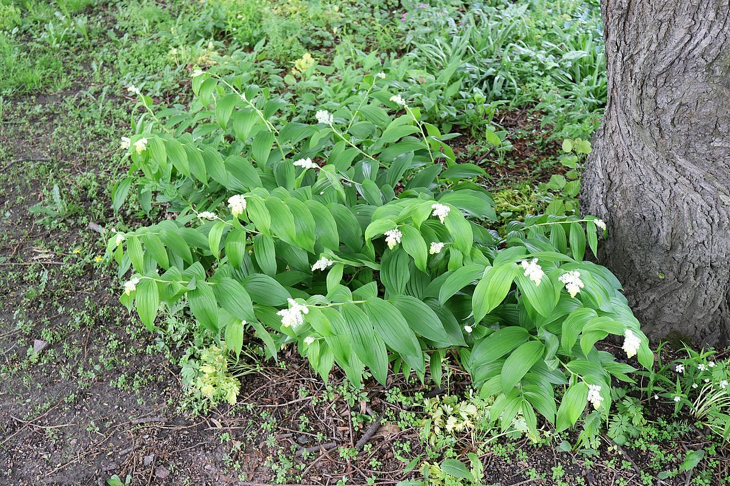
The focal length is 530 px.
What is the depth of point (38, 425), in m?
2.44
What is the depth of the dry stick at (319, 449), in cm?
227.1
